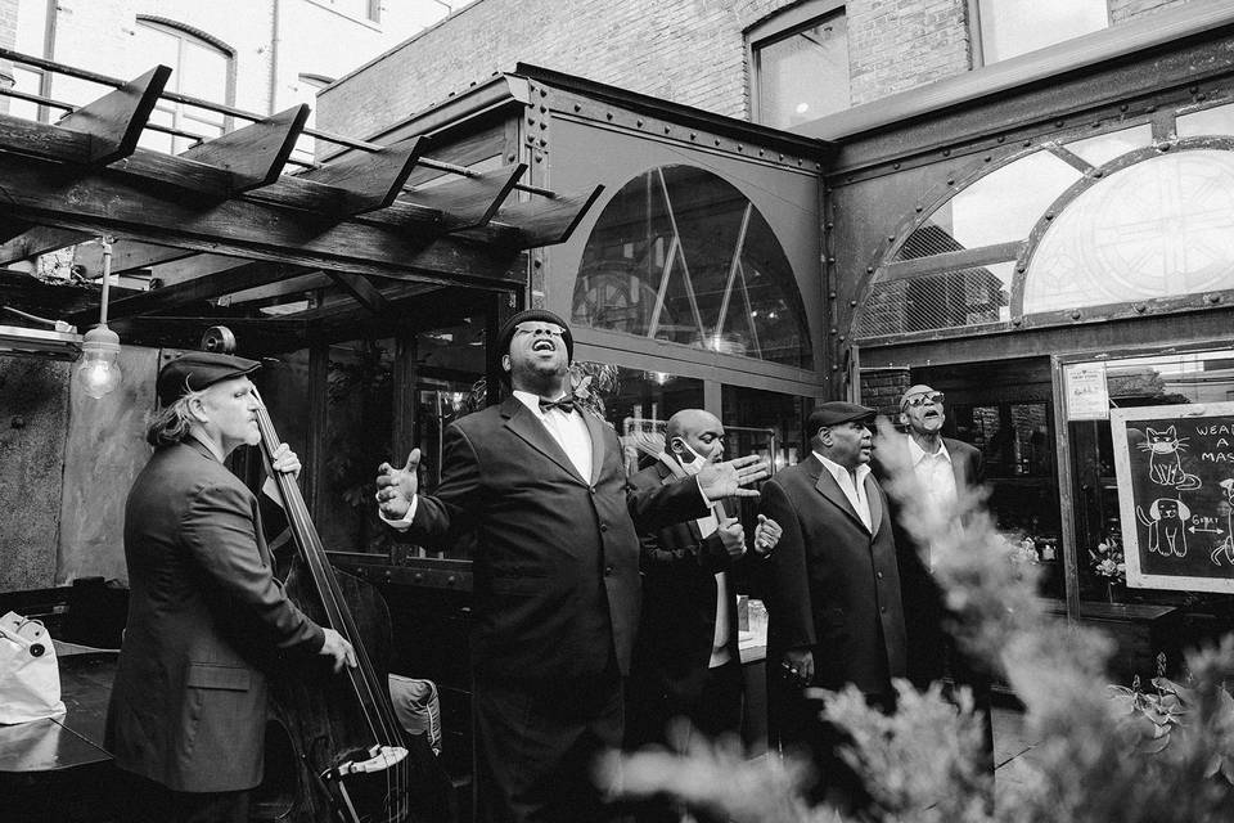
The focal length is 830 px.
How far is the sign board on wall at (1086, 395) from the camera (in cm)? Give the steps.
Endpoints: (1086, 362), (1086, 421)
Actual size ≈ 37.7 cm
Size in the image = 421 − 362 = 59 px
Depth = focal length × actual size / size in the image = 830 × 37.7 / 59 = 530.4 cm
